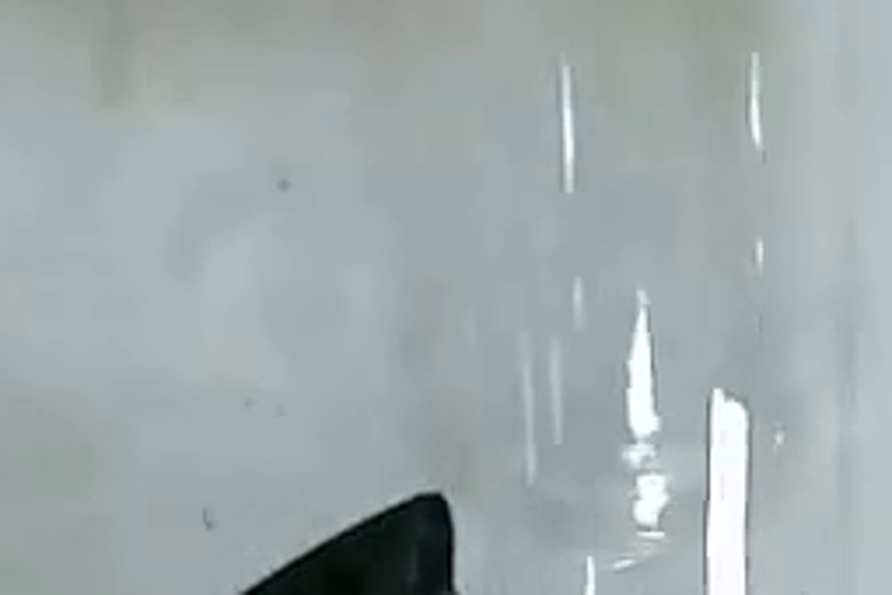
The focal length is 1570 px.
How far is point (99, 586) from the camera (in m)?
0.19
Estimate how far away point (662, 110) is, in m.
0.17
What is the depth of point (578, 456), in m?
0.18
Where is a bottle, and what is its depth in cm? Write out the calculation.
Position in the image: (645, 1)
Endpoints: (448, 160), (850, 164)
Apparent size = sqrt((850 - 448)**2 + (164 - 160)**2) = 402 px
Real size ~ 4.5 cm
Distance from the camera = focal length * real size / apparent size = 1570 * 4.5 / 402 = 17.6 cm
